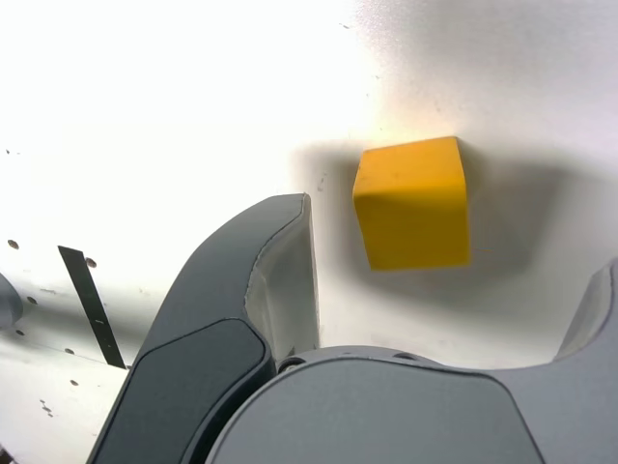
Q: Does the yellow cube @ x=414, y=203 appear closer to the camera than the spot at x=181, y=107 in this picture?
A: yes
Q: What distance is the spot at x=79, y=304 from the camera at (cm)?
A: The camera is 30.7 centimeters from the spot at x=79, y=304.
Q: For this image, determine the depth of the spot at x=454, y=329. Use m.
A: 0.228 meters from the camera.
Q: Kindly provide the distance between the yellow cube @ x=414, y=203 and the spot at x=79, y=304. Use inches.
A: Around 11.4 inches, point to point.
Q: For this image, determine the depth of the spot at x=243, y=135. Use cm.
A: Around 18.2 centimeters.
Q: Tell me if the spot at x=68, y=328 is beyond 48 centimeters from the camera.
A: no
